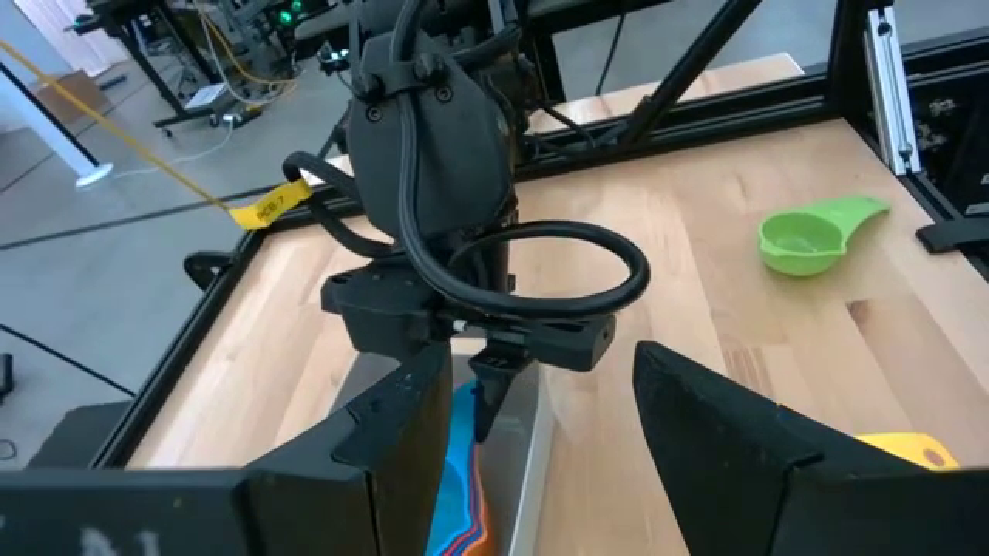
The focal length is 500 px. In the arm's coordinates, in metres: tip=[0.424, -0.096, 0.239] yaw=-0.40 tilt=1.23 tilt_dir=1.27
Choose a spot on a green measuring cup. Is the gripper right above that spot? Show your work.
Green measuring cup: pixel (805, 233)
Going straight down, the gripper lands: below the image
Gap right in the image ≈ 0.190 m
Gap up in the image ≈ 0.259 m
Image right, in the arm's axes = (cos(yaw), sin(yaw)) = (cos(-0.40), sin(-0.40)) = (0.921, -0.389)
Image up, in the arm's axes = (-sin(yaw), cos(yaw)) = (0.389, 0.921)
Move = gap right × image right + gap up × image up = 0.190 × (0.921, -0.389) + 0.259 × (0.389, 0.921) = (0.276, 0.165) m
New position = tip + move = (0.424, -0.096) + (0.276, 0.165) = (0.700, 0.069) m
Length of the move = √(0.276² + 0.165²) = 0.322 m
Lined up (within 0.02 m)? 0.322 ≥ 0.02, so no
